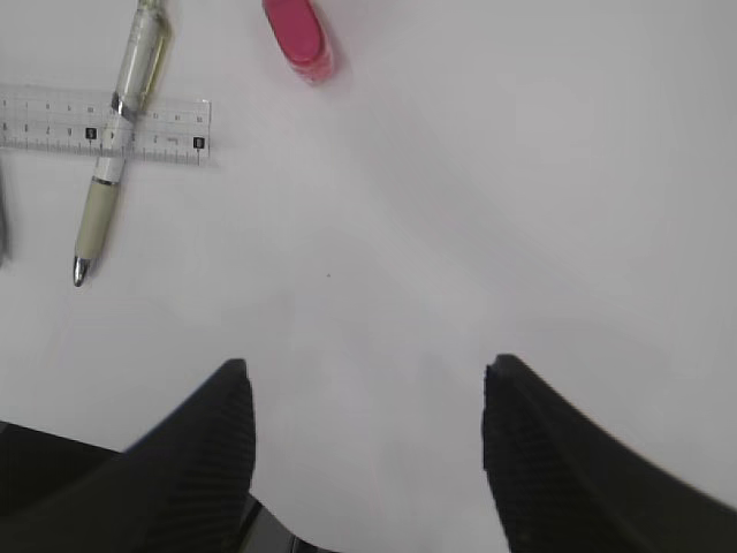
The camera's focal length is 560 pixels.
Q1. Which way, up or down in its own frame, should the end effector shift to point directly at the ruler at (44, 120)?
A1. up

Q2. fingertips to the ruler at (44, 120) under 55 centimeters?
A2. yes

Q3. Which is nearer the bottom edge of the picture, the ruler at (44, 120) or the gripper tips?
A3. the gripper tips

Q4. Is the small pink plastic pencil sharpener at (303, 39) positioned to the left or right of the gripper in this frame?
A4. left

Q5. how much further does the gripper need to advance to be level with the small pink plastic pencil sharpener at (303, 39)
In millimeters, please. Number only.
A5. 146

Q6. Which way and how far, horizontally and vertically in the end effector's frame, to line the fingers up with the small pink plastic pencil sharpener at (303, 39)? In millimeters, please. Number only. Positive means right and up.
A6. [-22, 58]

